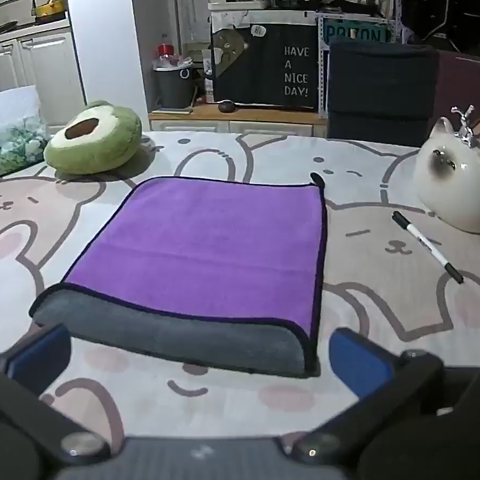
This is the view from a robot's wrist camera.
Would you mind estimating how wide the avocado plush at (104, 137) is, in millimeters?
~167 millimeters.
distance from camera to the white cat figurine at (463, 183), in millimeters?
~456 millimeters.
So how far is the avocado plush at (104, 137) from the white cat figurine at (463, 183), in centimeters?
~55.5 centimeters.
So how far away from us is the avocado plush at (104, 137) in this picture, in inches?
~25.2 inches.
